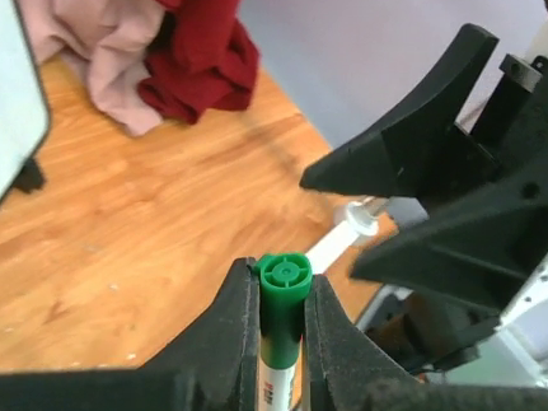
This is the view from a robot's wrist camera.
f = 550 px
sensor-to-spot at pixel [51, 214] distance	0.48 metres.
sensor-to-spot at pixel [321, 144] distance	0.82 metres.
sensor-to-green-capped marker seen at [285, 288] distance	0.12 metres.
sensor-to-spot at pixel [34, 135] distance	0.46 metres.
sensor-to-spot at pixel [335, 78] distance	0.86 metres.
